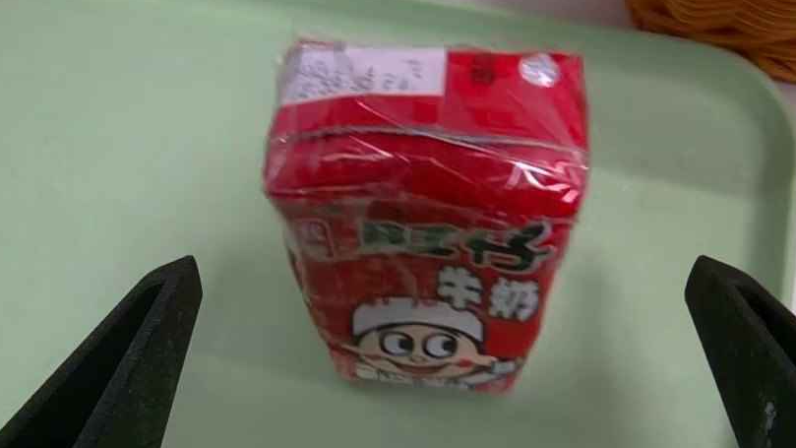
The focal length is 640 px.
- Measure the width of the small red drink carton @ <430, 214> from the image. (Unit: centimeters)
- 4.4 centimeters
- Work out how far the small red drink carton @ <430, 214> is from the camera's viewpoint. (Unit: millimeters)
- 94 millimeters
